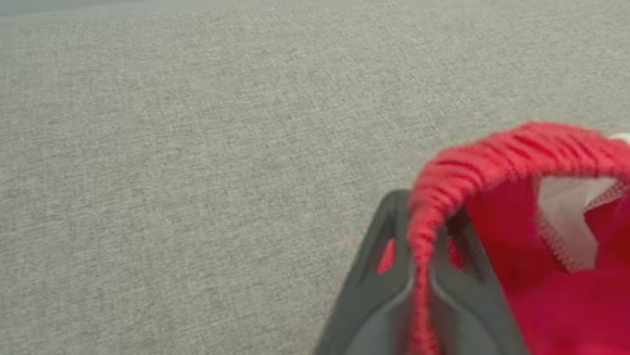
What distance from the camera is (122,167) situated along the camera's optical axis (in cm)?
22.4

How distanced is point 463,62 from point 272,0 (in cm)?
12.8

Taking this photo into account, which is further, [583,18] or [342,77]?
[583,18]

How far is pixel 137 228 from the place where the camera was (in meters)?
0.204

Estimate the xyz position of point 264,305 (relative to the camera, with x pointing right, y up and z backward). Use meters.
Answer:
(-0.016, -0.043, -0.183)

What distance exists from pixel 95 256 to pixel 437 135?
14.5cm

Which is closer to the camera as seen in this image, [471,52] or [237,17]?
[471,52]

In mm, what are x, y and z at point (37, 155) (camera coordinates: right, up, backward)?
(-108, 9, -228)

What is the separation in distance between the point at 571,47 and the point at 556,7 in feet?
0.170

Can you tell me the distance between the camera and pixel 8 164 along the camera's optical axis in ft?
0.737

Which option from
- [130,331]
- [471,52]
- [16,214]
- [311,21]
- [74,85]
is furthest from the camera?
[311,21]

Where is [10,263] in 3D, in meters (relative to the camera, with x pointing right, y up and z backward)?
(-0.101, -0.029, -0.195)

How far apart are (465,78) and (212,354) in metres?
0.181

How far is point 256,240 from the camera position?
0.657 ft

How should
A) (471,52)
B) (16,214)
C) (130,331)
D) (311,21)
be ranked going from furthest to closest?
(311,21), (471,52), (16,214), (130,331)

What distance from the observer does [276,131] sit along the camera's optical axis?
239 millimetres

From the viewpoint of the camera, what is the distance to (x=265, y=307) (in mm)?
183

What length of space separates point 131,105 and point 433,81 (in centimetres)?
14.3

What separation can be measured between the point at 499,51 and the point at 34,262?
9.55 inches

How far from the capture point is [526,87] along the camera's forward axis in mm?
267

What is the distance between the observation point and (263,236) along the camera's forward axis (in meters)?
0.202

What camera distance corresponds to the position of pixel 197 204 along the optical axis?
0.211 metres

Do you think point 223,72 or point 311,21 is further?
point 311,21
